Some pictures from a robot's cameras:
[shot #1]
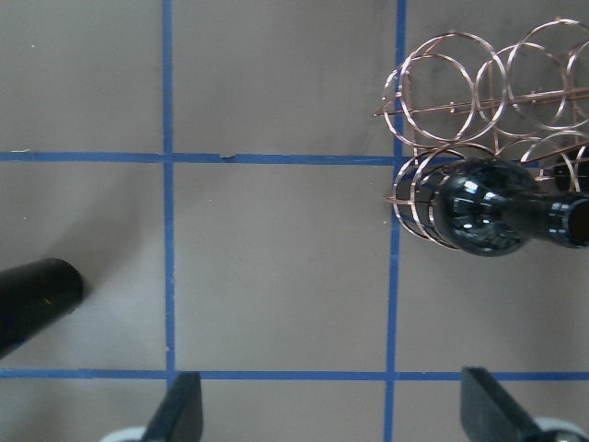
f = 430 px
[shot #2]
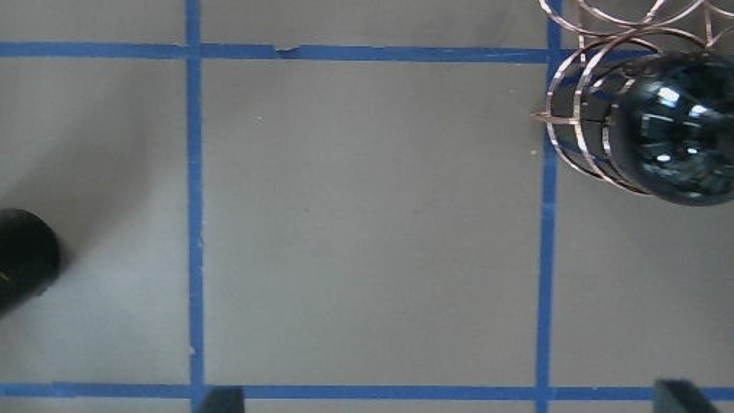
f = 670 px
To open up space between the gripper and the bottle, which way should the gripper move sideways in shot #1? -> left
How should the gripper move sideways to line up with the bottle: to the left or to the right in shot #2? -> right
